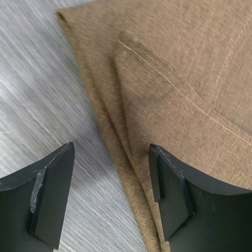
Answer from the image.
(1) Is the tan napkin at (199,79) to the gripper's left or to its right?
Solution: Right
(2) Would the hand remain short of the tan napkin at (199,79) following a 40 mm forward move along its axis? Return a boolean.
Solution: True
